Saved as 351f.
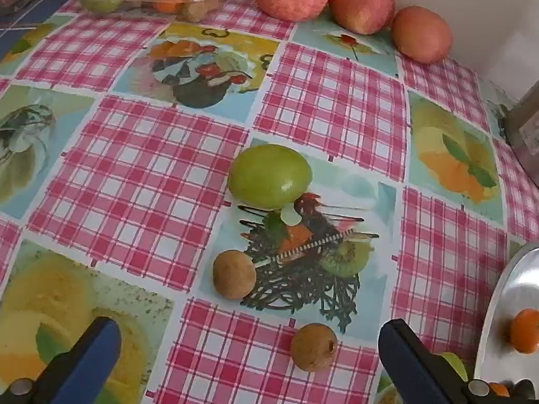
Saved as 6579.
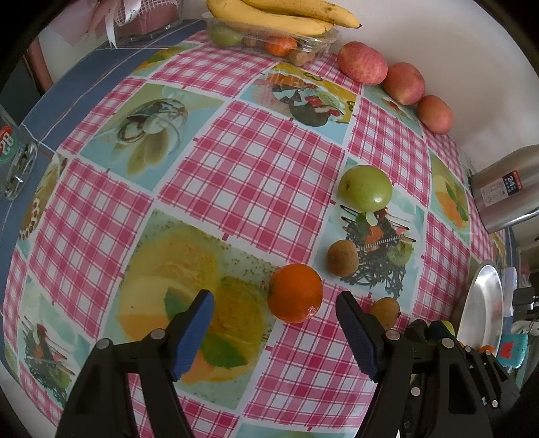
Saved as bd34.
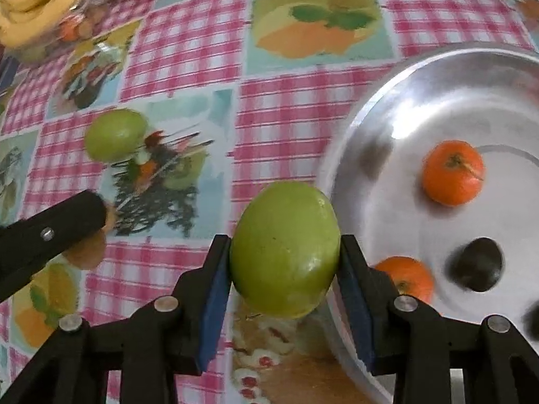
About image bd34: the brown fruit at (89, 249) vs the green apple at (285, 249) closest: green apple
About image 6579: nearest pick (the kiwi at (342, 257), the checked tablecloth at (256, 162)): kiwi
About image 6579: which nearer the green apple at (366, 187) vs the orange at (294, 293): orange
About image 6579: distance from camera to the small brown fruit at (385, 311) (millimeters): 132
